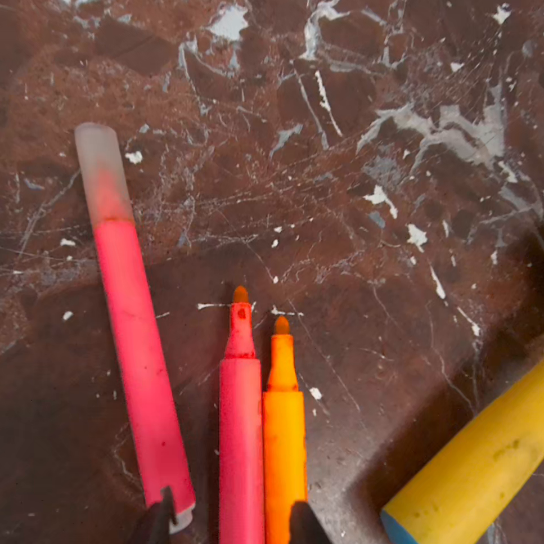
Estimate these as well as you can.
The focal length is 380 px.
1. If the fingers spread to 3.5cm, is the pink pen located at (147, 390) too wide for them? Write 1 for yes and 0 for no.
0
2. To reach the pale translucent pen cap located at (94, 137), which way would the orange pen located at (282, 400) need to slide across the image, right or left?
left
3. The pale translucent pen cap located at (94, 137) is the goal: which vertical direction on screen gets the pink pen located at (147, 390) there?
up
